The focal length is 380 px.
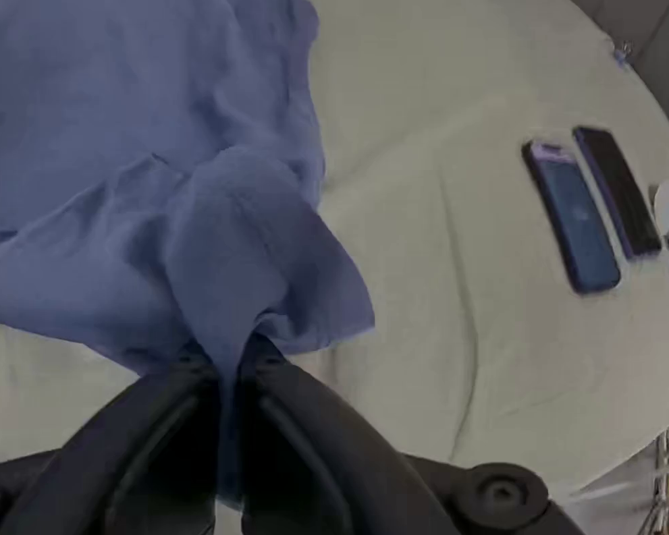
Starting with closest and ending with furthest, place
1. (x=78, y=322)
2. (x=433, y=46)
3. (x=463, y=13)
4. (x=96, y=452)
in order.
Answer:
(x=96, y=452)
(x=78, y=322)
(x=433, y=46)
(x=463, y=13)

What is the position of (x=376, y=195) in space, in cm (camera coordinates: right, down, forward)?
(2.9, -4.7, 25.8)

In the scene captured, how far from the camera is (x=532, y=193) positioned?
315 mm

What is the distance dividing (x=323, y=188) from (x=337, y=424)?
0.190 m

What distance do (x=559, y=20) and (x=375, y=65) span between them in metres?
0.484

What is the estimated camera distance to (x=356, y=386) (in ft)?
0.684

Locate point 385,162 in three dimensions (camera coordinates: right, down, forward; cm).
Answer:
(3.9, -7.4, 27.3)

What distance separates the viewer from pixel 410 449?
205 millimetres

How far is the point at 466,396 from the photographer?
226 mm

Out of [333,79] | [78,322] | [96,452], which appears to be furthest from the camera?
[333,79]

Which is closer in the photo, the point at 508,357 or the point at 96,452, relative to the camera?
the point at 96,452

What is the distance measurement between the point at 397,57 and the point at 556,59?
0.293m

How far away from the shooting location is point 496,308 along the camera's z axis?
10.08 inches

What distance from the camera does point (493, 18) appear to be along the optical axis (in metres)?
0.453

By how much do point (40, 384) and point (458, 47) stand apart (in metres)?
0.483

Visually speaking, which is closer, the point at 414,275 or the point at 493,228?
the point at 414,275

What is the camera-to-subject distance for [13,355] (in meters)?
0.153

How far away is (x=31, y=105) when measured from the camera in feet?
0.621

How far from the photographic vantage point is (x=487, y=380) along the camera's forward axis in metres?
0.234

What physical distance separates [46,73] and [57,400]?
23.3 cm

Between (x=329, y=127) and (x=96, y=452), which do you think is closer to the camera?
(x=96, y=452)

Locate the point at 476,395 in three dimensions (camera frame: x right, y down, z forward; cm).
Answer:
(8.9, 8.1, 22.8)

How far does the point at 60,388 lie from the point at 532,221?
346mm
